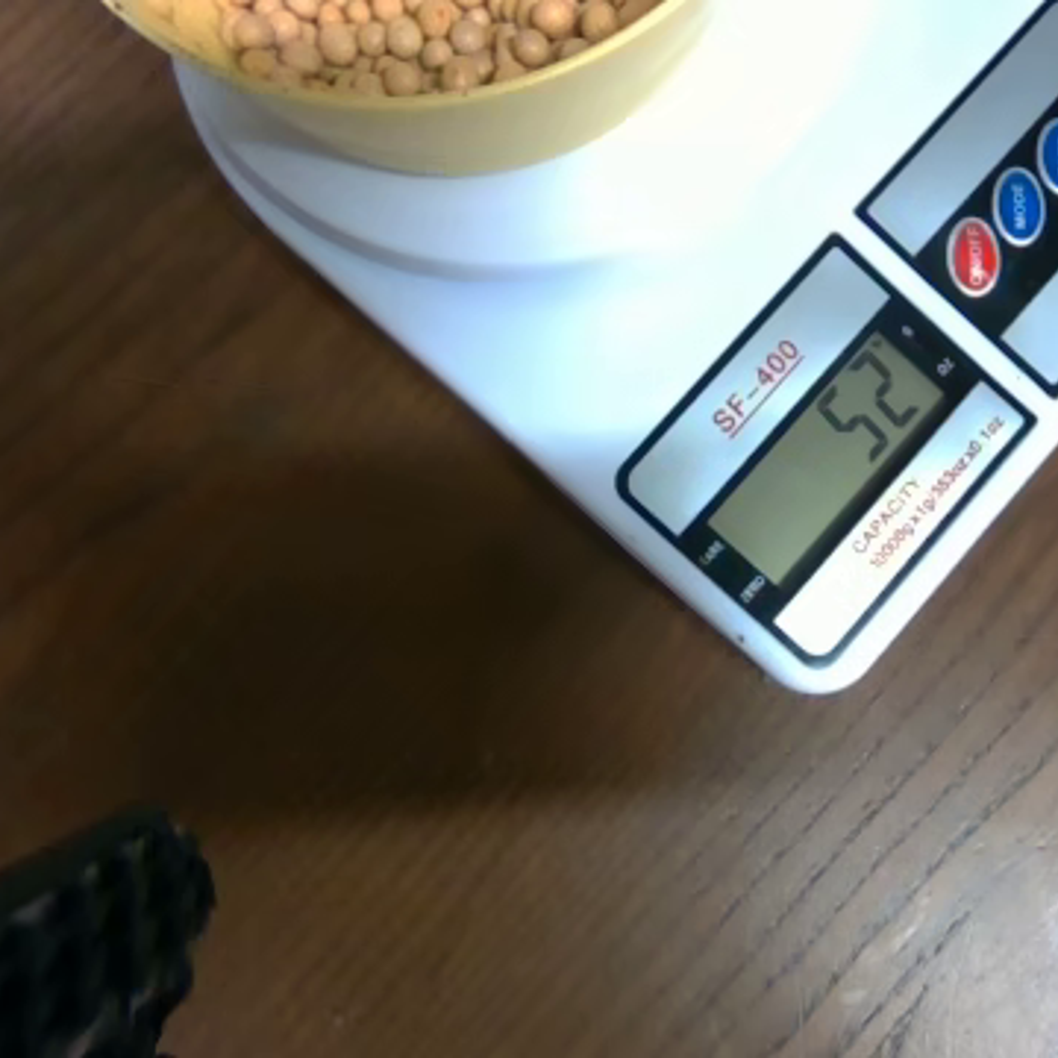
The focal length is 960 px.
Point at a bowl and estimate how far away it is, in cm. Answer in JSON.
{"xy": [495, 127], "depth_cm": 14.9}
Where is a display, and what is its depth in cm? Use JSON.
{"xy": [874, 401], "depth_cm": 18.8}
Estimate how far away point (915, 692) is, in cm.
19.6
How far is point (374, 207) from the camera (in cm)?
18.0
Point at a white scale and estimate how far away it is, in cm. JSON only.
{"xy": [789, 310], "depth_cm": 18.7}
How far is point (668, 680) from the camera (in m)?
0.197
